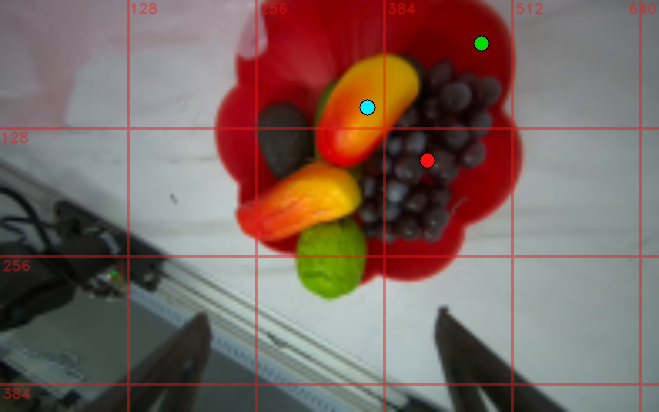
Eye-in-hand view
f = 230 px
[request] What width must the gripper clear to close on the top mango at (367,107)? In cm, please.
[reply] 4.7 cm
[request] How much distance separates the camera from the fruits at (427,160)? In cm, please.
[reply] 15.4 cm
